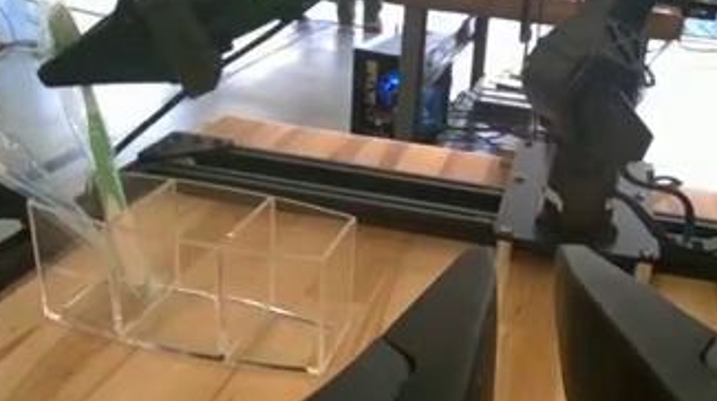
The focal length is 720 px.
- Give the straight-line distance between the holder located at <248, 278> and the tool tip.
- 426 millimeters
